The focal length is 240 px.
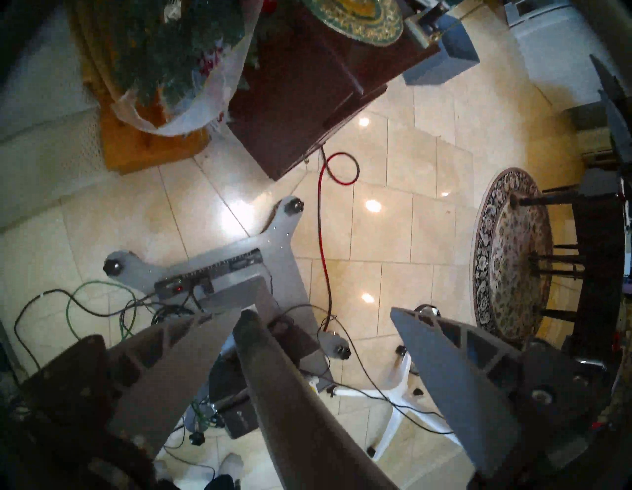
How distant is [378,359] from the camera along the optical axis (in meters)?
1.278

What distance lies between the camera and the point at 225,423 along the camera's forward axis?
0.602 metres

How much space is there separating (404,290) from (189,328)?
1395 mm

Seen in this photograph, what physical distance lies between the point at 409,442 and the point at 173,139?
2096mm

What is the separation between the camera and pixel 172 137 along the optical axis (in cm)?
70.5

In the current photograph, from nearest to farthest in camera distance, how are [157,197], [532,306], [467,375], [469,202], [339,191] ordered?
1. [467,375]
2. [157,197]
3. [339,191]
4. [469,202]
5. [532,306]

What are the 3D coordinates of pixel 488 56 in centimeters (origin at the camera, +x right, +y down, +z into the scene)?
(167.2, -183.8, 183.9)

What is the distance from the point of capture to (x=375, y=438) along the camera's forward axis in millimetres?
1302

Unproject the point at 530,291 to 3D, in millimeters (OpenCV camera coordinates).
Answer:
(2079, 441, 2019)

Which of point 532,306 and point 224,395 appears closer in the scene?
point 224,395

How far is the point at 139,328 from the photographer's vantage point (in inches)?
30.59

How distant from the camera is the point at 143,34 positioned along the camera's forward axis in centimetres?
20.4

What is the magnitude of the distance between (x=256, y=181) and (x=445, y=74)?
136.5 centimetres

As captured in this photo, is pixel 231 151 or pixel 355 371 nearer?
pixel 231 151

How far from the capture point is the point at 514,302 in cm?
188.5

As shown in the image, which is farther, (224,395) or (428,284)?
(428,284)

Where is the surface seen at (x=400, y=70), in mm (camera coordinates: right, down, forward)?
(171, -355, 439)

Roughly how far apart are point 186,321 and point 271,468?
1464mm

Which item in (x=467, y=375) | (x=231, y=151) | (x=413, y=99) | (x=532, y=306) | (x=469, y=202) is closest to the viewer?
(x=467, y=375)

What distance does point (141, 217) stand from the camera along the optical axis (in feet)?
2.714

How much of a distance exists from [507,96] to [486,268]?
1.761 meters

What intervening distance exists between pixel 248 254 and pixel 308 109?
53.5cm

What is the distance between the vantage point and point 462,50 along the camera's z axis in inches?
48.12
